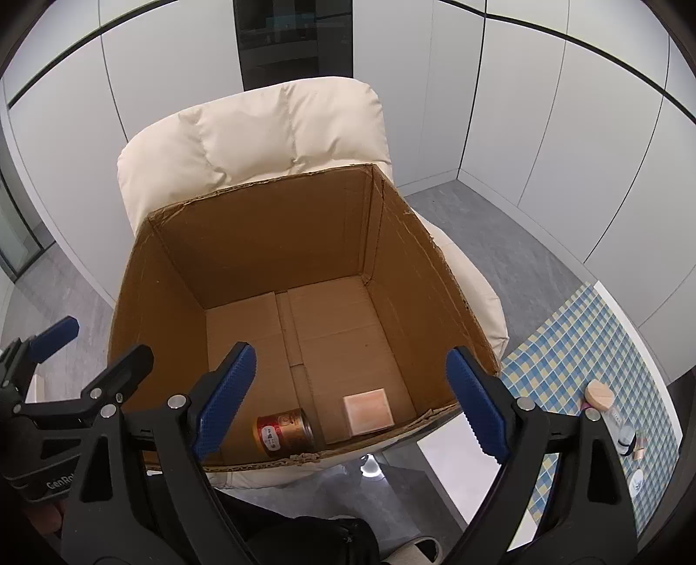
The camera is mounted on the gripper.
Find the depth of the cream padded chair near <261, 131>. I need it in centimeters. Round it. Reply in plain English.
Approximately 41 cm.
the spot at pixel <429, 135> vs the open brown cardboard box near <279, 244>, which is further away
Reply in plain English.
The spot at pixel <429, 135> is further.
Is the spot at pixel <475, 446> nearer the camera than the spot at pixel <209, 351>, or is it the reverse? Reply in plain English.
I'd say the spot at pixel <475, 446>.
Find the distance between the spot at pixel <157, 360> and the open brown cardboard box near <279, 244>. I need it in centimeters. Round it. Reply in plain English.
The distance is about 22 cm.
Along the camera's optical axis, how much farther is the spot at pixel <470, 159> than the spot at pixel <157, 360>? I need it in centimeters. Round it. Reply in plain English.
Roughly 110 cm farther from the camera.
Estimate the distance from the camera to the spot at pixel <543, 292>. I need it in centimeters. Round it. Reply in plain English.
95 cm or so.
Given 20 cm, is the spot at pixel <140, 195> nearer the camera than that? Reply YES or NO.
NO
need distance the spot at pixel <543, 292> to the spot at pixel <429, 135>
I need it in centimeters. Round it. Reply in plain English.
Best guess: 90 cm.
